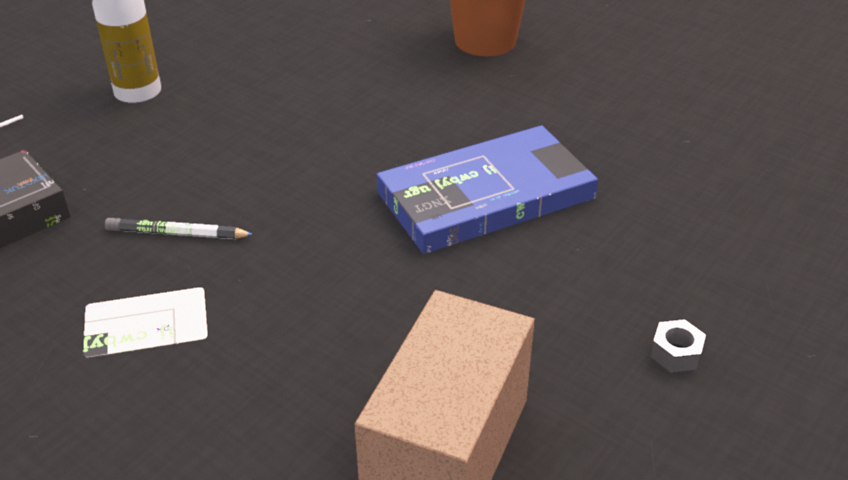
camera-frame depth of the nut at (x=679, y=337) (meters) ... 0.694
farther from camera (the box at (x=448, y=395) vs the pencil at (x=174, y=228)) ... pencil
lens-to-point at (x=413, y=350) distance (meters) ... 0.586
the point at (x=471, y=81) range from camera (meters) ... 0.969
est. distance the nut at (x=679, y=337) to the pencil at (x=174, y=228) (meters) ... 0.399
